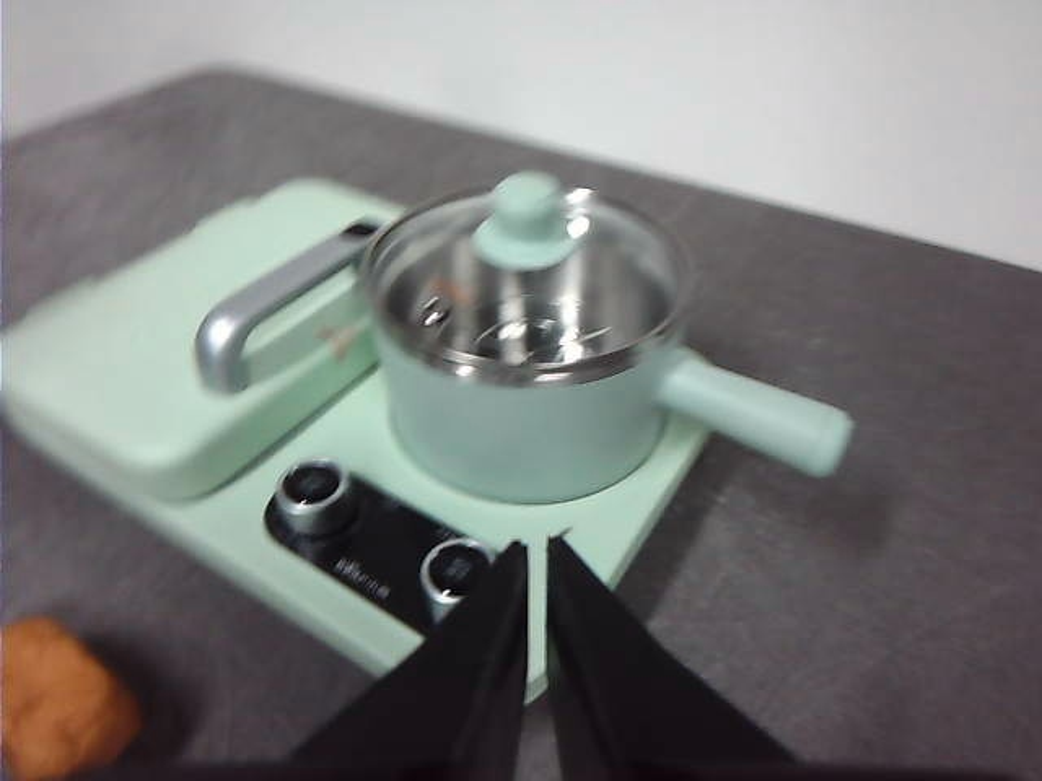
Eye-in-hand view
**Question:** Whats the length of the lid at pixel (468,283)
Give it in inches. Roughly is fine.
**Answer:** 6 in

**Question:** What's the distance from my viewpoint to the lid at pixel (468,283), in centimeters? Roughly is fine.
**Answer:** 40 cm

